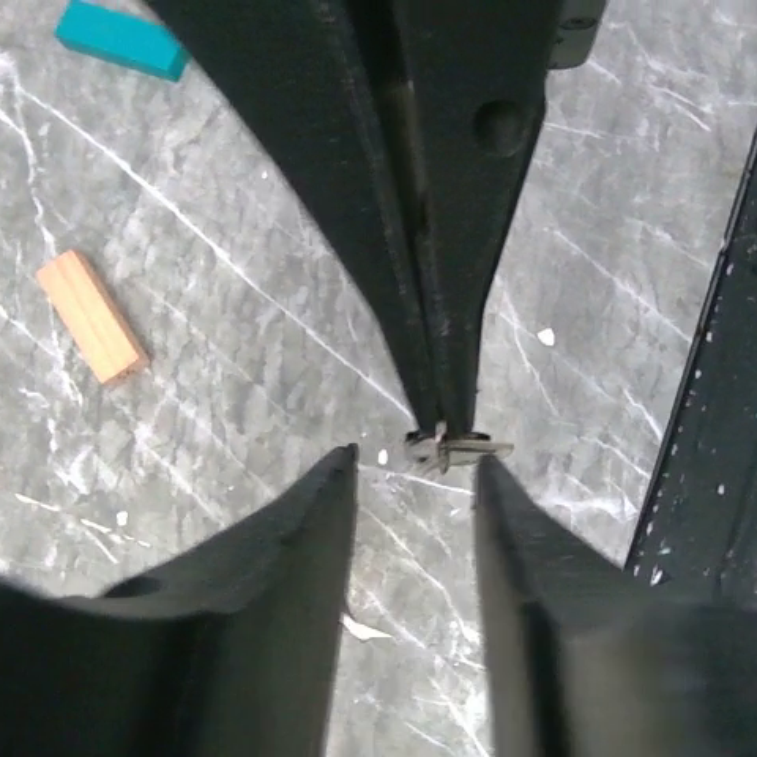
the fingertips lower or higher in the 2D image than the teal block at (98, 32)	lower
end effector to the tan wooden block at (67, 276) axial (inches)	7.6
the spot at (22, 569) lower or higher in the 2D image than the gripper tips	lower
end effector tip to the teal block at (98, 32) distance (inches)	14.9
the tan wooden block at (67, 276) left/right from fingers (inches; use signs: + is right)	-7.8
